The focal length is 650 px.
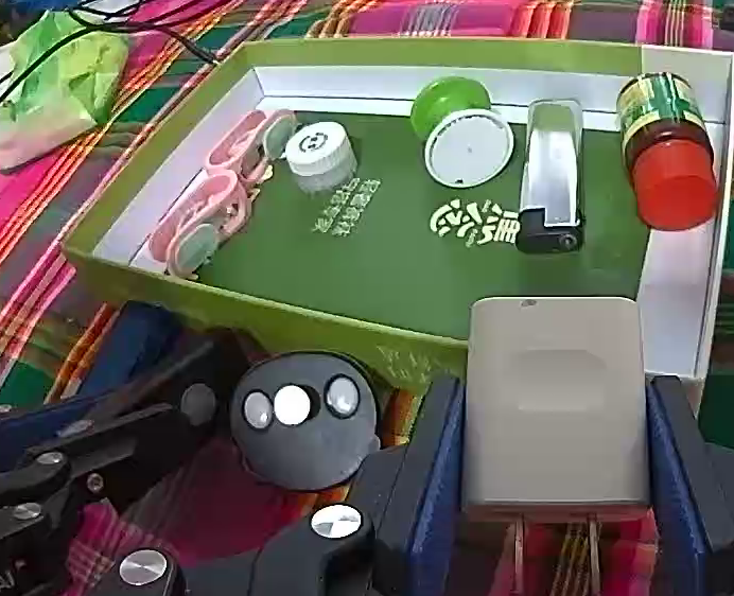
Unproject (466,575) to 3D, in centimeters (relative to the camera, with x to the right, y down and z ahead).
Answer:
(2.2, 7.3, 16.0)

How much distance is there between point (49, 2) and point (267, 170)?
1.830 ft

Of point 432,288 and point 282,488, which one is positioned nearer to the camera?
point 282,488

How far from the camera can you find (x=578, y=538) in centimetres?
15.5

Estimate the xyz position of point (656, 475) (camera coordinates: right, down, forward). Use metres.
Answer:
(0.045, 0.030, 0.095)

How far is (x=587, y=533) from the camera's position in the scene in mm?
155

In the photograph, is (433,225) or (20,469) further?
(433,225)

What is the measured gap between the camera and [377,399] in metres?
0.193

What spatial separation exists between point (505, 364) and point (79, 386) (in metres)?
0.199

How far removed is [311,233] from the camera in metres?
0.259

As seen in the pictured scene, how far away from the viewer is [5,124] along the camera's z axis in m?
0.371

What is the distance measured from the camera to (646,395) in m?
0.107

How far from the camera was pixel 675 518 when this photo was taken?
0.082m

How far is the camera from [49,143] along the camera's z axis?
1.265ft

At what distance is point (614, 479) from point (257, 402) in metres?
0.117

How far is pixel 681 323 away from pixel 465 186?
10.0cm

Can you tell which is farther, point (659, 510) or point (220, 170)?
point (220, 170)

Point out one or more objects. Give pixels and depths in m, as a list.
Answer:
- white plug adapter (557, 407): 0.107 m
